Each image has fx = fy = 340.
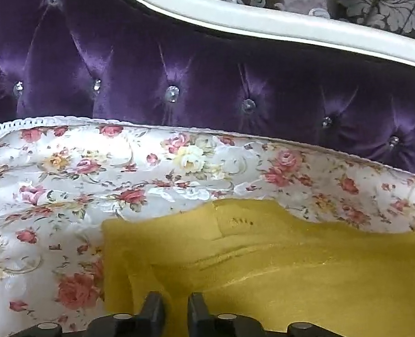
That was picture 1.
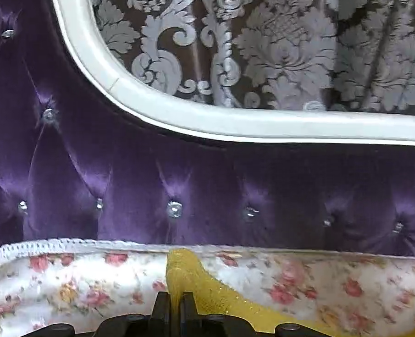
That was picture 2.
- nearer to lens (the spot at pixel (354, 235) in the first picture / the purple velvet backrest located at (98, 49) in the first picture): the spot at pixel (354, 235) in the first picture
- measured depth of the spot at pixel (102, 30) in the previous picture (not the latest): 37.1cm
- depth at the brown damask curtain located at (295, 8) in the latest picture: 37.7cm
